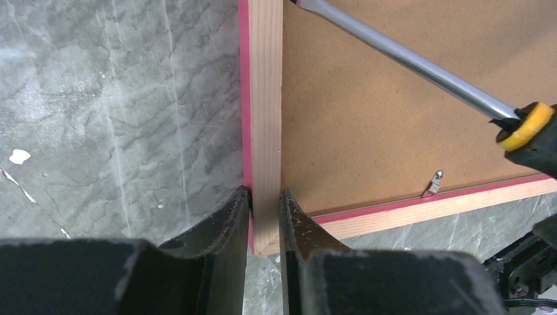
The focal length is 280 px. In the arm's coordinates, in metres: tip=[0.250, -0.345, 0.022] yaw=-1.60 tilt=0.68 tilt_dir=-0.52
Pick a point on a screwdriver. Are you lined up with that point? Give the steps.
Screwdriver: pixel (527, 138)
Spot straight below the gripper: (266, 192)
Offset right in the image ≈ 0.054 m
Offset up in the image ≈ 0.044 m
Image right, in the arm's axes = (cos(yaw), sin(yaw)) = (cos(-1.60), sin(-1.60)) = (-0.029, -1.000)
Image up, in the arm's axes = (-sin(yaw), cos(yaw)) = (1.000, -0.029)
Move = offset right * image right + offset up * image up = 0.054 * (-0.029, -1.000) + 0.044 * (1.000, -0.029) = (0.042, -0.055) m
Target = tip + move = (0.250, -0.345) + (0.042, -0.055) = (0.292, -0.400) m
Length of the move = sqrt(0.042^2 + (-0.055)^2) = 0.069 m
Lined up (within 0.02 m)? 0.069 >= 0.02, so no
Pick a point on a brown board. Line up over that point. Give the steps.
Brown board: pixel (378, 129)
Spot straight below the gripper: (266, 192)
Offset right in the image ≈ 0.067 m
Offset up in the image ≈ 0.030 m
Image right, in the arm's axes = (cos(yaw), sin(yaw)) = (cos(-1.60), sin(-1.60)) = (-0.029, -1.000)
Image up, in the arm's axes = (-sin(yaw), cos(yaw)) = (1.000, -0.029)
Move = offset right * image right + offset up * image up = 0.067 * (-0.029, -1.000) + 0.030 * (1.000, -0.029) = (0.028, -0.068) m
Target = tip + move = (0.250, -0.345) + (0.028, -0.068) = (0.278, -0.413) m
Length of the move = sqrt(0.028^2 + (-0.068)^2) = 0.074 m
Already lined up (within 0.02 m)? 0.074 >= 0.02, so no
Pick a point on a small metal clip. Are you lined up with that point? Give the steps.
Small metal clip: pixel (434, 187)
Spot straight below the gripper: (266, 192)
Offset right in the image ≈ 0.119 m
Offset up in the image ≈ -0.013 m
Image right, in the arm's axes = (cos(yaw), sin(yaw)) = (cos(-1.60), sin(-1.60)) = (-0.029, -1.000)
Image up, in the arm's axes = (-sin(yaw), cos(yaw)) = (1.000, -0.029)
Move = offset right * image right + offset up * image up = 0.119 * (-0.029, -1.000) + (-0.013) * (1.000, -0.029) = (-0.016, -0.119) m
Target = tip + move = (0.250, -0.345) + (-0.016, -0.119) = (0.234, -0.464) m
Length of the move = sqrt((-0.016)^2 + (-0.119)^2) = 0.120 m
Lined up (within 0.02 m)? 0.120 >= 0.02, so no
